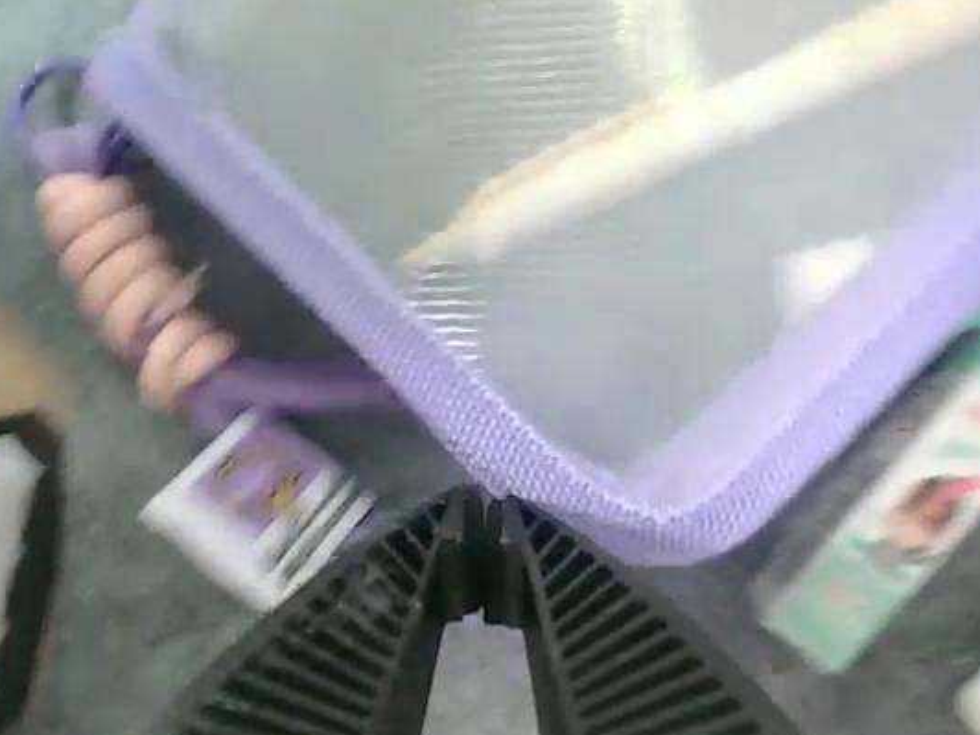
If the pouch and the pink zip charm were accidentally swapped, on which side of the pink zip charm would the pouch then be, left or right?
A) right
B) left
B
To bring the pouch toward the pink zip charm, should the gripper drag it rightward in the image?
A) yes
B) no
B
